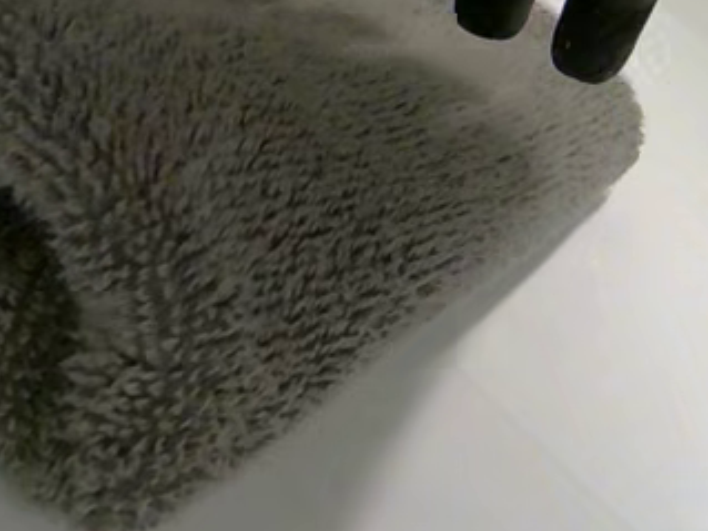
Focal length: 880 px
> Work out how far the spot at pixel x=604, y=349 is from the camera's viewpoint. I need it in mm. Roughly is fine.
228 millimeters
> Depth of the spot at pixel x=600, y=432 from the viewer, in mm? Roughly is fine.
207 millimeters
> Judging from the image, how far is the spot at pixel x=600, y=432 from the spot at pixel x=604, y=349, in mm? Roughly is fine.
28 millimeters
